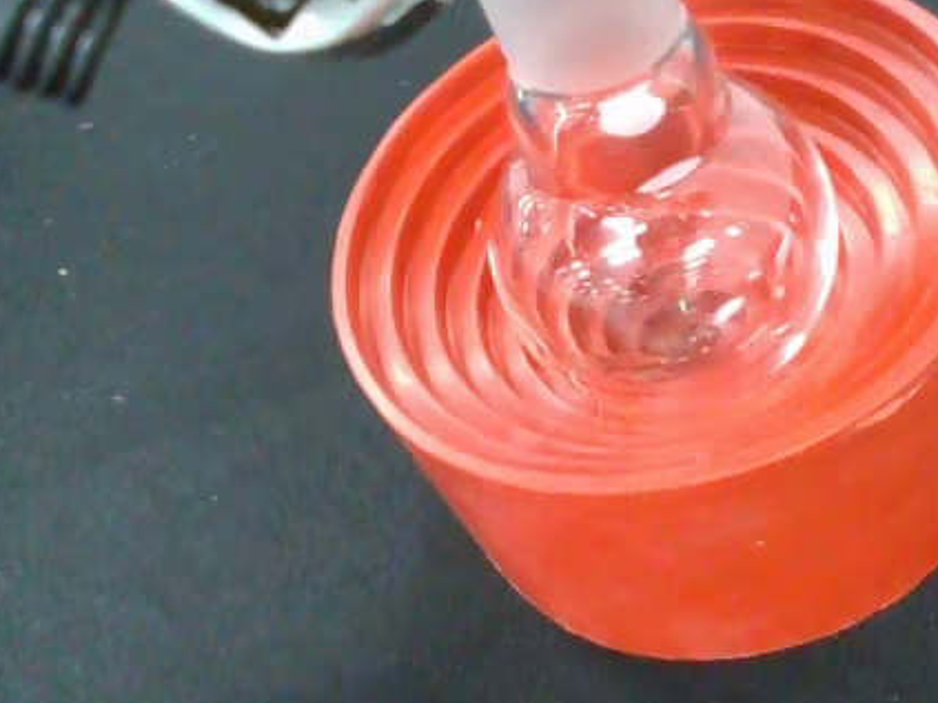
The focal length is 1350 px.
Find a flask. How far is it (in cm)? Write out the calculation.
Pixel: (664, 218)
Endpoints: (514, 152), (804, 131)
Apparent size = √((804 − 514)² + (152 − 131)²) = 291 px
True size ≈ 3.9 cm
Distance = focal length × true size / apparent size = 1350 × 3.9 / 291 = 18.1 cm
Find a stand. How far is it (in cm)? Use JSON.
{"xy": [732, 486], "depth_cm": 16.0}
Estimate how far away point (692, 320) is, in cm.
18.3
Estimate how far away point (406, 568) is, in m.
0.224
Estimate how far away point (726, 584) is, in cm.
17.9
